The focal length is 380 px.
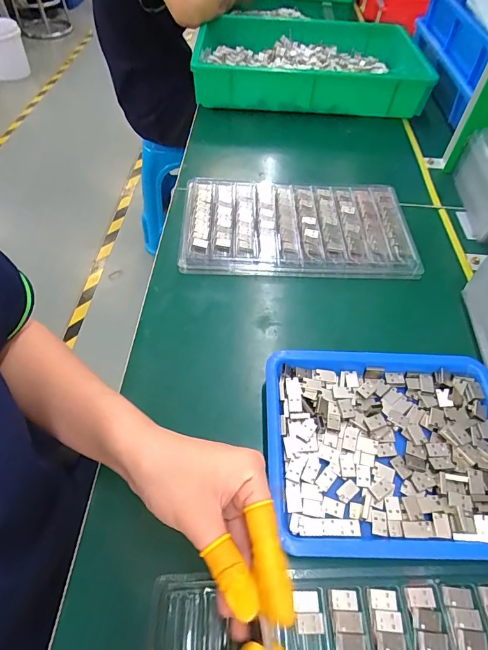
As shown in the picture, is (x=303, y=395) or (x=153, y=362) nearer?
(x=303, y=395)

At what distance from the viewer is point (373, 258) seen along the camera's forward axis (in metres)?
0.48

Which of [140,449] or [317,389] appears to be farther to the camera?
[317,389]

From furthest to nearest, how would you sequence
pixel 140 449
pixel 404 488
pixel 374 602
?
pixel 404 488 > pixel 374 602 > pixel 140 449

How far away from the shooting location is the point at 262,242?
1.572 feet

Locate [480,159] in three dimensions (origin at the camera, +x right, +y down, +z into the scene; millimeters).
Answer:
(328, -229, 533)

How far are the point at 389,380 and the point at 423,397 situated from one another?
34 mm

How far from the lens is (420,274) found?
0.47 metres

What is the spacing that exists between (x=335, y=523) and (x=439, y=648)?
0.10m

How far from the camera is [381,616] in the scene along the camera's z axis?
0.27 meters

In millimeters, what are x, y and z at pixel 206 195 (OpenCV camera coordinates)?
(-53, -182, 541)

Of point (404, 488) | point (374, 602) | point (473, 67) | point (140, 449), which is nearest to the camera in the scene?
point (140, 449)

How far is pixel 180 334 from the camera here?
41.6 cm

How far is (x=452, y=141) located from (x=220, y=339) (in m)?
0.53

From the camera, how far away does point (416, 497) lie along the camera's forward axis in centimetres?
31.4

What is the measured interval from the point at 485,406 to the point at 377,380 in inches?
3.74

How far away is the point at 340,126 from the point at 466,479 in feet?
2.06

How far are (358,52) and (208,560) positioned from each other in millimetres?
1052

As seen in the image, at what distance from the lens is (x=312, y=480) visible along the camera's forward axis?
1.048ft

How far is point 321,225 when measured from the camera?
1.651ft

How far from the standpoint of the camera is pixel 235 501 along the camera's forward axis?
0.24 meters

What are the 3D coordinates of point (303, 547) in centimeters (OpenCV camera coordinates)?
(4.3, 16.0, 27.6)

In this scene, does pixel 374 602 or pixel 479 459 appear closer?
pixel 374 602
